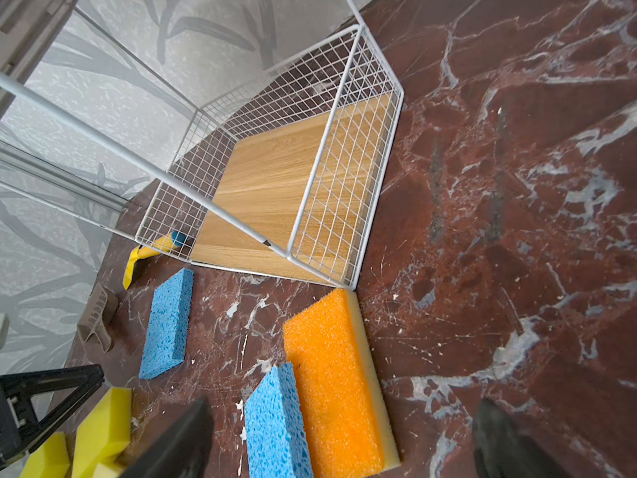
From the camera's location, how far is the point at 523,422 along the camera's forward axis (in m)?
0.161

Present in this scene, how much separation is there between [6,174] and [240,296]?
741 mm

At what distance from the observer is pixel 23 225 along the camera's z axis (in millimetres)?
744

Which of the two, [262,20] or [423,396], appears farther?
[262,20]

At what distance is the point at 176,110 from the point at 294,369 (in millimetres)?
586

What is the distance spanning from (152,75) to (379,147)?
506 mm

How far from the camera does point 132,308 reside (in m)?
0.562

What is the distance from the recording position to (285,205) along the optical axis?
1.161 feet

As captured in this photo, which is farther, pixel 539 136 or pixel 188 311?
pixel 188 311

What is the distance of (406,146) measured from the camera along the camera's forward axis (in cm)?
28.6

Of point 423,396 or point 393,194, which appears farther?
point 393,194

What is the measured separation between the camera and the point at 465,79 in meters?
0.269

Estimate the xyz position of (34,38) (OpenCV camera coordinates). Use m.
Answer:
(-0.228, -0.152, 0.264)

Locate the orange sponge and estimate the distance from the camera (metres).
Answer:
(339, 386), 0.218 metres

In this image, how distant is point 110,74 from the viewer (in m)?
0.590

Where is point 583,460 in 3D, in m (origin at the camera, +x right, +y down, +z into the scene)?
(0.127, 0.099, 0.141)

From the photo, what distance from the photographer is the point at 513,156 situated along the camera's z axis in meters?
0.215

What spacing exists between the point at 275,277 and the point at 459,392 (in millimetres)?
210
